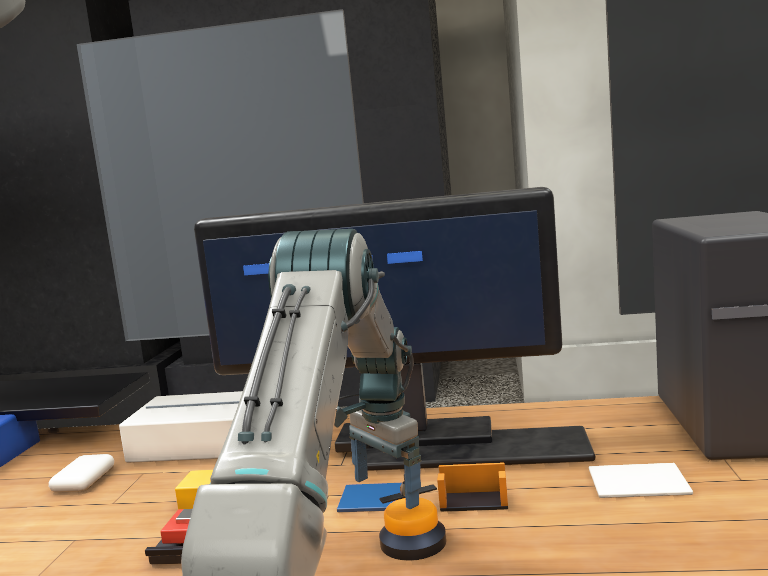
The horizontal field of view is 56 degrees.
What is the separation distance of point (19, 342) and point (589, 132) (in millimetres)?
3510

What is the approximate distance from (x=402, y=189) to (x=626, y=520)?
2.98 meters

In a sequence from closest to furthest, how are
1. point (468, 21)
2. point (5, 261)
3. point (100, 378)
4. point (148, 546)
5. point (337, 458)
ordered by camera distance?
point (148, 546), point (337, 458), point (100, 378), point (5, 261), point (468, 21)

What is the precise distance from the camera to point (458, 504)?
1.29 metres

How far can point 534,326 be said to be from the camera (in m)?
1.44

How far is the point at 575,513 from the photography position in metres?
1.23

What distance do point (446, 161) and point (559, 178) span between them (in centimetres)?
100.6

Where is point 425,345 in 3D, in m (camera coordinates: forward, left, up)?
(1.476, -0.085, -0.118)

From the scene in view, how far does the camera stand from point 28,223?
165.73 inches

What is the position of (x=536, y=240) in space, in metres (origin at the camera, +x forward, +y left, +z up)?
(1.410, -0.298, 0.093)

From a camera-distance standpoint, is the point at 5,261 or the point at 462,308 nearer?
the point at 462,308

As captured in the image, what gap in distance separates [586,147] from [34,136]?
306.5 centimetres

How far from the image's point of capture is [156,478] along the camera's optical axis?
61.36 inches

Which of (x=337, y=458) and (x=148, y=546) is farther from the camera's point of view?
(x=337, y=458)

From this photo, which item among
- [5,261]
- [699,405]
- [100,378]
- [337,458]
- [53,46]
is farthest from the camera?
[5,261]

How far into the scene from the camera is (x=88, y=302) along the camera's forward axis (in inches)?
167.50

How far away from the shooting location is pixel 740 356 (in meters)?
1.33

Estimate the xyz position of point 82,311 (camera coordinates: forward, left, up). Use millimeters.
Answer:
(4270, 1783, -139)

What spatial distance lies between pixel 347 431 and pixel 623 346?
103.44 inches

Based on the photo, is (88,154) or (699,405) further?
(88,154)

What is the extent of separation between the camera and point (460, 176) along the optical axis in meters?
5.36

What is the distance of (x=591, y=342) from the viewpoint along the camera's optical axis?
12.914 feet

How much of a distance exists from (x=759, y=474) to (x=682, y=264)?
0.41 m
